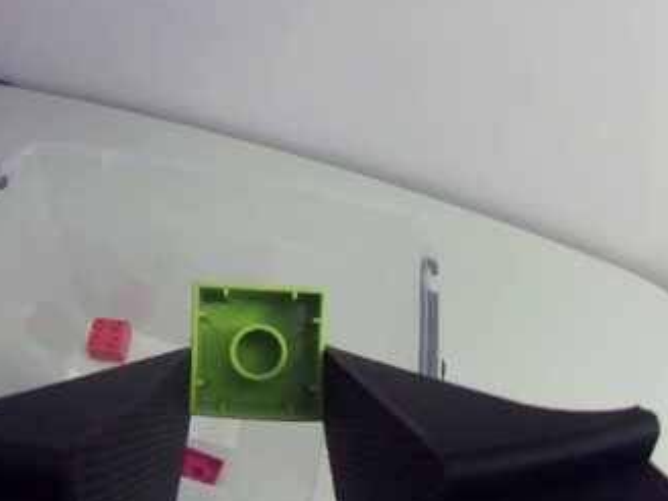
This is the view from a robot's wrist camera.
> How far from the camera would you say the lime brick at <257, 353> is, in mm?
around 101 millimetres
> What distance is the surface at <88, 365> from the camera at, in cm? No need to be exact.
around 35 centimetres
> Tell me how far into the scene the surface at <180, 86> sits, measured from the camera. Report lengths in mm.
around 565 millimetres
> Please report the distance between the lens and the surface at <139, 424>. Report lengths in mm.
around 62 millimetres
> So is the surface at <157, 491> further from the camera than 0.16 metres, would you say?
no
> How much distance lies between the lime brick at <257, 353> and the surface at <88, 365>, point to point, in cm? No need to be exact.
around 32 centimetres
